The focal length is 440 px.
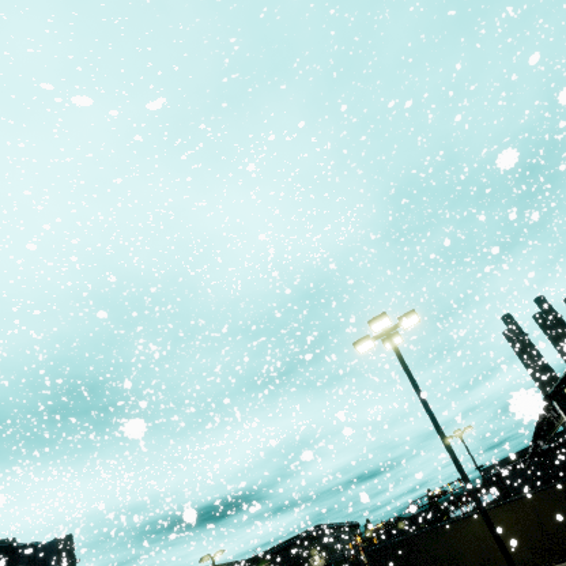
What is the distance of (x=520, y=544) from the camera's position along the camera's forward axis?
633 inches

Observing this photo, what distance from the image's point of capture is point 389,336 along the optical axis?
1450cm

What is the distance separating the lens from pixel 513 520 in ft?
54.3

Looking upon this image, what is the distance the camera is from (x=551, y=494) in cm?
1636

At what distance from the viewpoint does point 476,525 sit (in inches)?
673

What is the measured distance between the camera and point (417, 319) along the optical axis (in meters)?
14.5

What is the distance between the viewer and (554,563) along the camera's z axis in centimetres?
1525
